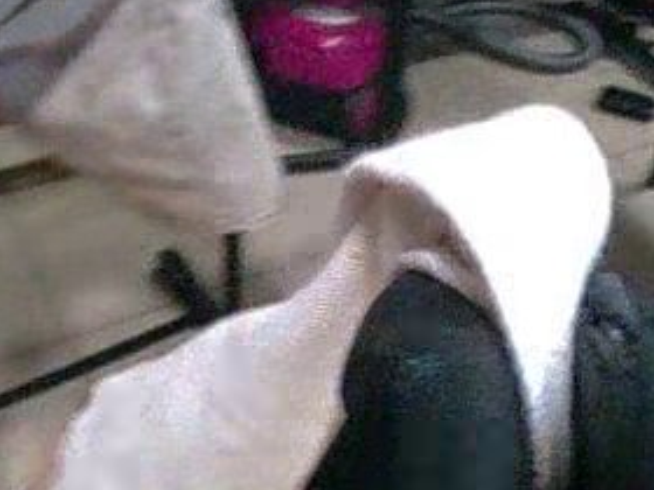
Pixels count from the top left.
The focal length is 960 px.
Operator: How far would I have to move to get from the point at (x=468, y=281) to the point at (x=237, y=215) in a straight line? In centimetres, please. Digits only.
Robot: 74.3
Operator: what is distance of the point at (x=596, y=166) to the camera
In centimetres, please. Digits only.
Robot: 9.2
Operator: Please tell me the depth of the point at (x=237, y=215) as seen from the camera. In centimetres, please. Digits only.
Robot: 81.4
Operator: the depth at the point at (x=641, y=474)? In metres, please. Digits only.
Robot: 0.060
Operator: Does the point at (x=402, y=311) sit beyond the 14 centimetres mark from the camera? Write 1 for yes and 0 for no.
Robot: 0
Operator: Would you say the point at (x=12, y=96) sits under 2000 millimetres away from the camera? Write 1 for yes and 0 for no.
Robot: 1
